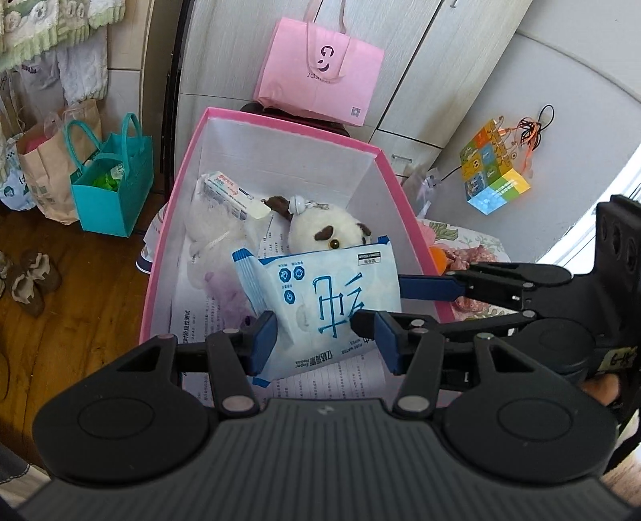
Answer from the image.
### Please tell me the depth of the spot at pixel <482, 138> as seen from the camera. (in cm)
approximately 86.6 cm

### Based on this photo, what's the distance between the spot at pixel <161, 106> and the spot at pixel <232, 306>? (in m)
approximately 1.114 m

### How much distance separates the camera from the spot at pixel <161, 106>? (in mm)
approximately 965 mm

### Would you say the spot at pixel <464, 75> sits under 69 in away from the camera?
yes

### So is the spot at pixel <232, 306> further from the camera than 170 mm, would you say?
yes

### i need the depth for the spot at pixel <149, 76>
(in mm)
approximately 800 mm

